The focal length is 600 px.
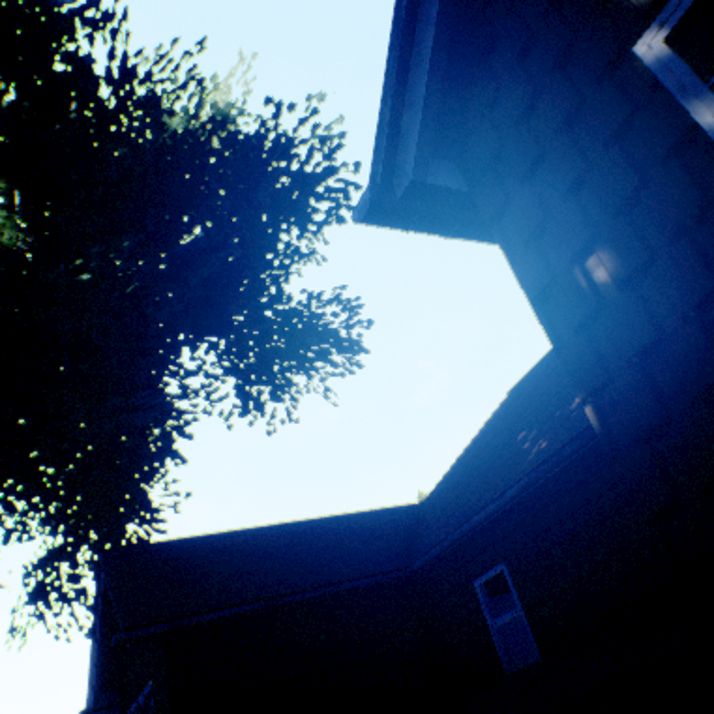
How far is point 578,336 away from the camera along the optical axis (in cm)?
275

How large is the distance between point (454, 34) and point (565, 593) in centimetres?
848

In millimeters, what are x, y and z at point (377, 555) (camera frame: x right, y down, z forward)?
(527, 4279, 13284)

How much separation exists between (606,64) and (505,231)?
3.14ft

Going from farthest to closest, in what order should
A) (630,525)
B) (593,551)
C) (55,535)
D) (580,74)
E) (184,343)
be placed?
1. (55,535)
2. (184,343)
3. (593,551)
4. (630,525)
5. (580,74)

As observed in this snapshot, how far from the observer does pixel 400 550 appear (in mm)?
13618

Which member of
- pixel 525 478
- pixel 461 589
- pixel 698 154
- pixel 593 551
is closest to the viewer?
pixel 698 154

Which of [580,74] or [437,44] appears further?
[437,44]

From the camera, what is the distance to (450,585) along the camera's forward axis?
38.8 feet

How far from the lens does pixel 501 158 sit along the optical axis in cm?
324

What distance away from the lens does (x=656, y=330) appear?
93.5 inches

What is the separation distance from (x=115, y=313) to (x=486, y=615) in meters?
15.8

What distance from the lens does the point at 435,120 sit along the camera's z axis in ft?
10.7

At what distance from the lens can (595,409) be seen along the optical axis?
105 inches

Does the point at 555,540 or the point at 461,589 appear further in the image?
the point at 461,589

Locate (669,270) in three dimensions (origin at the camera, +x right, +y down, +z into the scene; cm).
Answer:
(129, -36, 232)

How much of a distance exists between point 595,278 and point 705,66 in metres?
3.07

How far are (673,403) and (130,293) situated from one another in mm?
17591

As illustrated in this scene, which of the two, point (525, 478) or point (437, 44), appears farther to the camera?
point (525, 478)

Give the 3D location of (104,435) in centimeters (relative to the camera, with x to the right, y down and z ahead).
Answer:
(-743, 229, 1909)

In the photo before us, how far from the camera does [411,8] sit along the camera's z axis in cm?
324

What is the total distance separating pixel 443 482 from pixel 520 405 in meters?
3.39

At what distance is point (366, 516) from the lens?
52.4 ft
